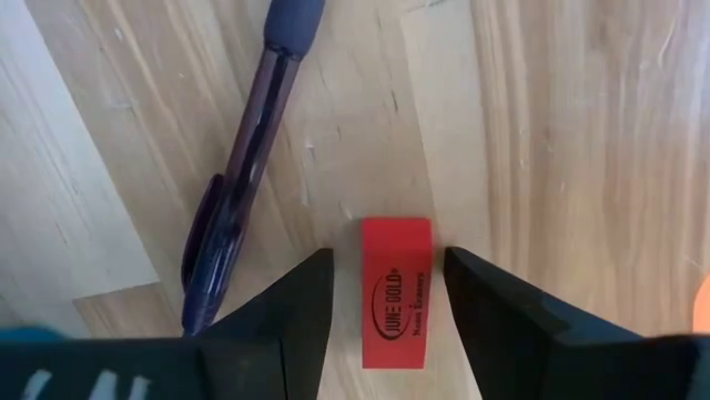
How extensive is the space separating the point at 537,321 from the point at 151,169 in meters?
0.097

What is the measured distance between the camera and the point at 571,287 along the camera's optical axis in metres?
0.109

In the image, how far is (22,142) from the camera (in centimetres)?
9.2

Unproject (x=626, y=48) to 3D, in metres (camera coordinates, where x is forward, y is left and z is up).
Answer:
(0.086, -0.063, 0.037)

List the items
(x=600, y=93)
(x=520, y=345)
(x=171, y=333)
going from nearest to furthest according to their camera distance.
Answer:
(x=520, y=345), (x=600, y=93), (x=171, y=333)

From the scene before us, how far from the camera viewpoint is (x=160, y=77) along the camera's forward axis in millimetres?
87

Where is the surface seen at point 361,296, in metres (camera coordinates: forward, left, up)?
(0.110, 0.000, -0.029)

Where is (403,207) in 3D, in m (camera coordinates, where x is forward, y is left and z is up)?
(0.099, -0.011, -0.002)

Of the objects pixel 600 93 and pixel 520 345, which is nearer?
pixel 520 345

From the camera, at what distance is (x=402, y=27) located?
3.30 inches

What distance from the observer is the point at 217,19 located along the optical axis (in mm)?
83

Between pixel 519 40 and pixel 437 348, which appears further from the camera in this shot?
pixel 437 348

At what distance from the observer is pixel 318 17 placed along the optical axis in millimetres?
81

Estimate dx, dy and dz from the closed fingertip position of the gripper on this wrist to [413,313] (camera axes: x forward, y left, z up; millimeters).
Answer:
(-6, -4, -14)

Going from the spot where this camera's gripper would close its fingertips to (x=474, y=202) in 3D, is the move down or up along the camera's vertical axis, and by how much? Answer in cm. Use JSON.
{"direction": "up", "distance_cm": 1.8}

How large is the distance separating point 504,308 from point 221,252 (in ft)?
0.232

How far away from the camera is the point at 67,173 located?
0.095 meters

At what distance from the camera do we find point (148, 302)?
10.9 centimetres

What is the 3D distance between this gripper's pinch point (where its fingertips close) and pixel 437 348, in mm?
33

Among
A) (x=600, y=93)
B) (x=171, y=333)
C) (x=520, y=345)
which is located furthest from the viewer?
(x=171, y=333)

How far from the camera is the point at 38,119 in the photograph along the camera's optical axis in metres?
0.090

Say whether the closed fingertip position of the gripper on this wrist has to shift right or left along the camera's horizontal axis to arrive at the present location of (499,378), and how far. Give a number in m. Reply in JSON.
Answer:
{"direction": "right", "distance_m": 0.018}

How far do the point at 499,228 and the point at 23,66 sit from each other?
0.128 meters

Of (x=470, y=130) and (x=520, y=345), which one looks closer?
(x=520, y=345)

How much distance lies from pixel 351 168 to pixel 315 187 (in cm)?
1.1

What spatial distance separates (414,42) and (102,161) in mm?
86

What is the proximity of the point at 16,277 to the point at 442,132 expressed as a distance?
130mm
